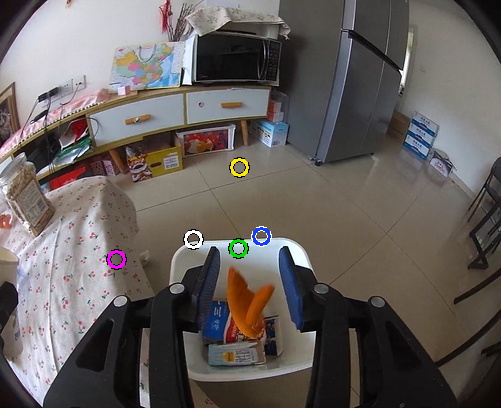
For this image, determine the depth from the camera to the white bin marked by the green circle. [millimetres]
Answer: about 322 mm
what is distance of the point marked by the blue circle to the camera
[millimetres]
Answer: about 675 mm
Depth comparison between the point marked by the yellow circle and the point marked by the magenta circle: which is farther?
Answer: the point marked by the yellow circle
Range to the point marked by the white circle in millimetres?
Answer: about 637 mm
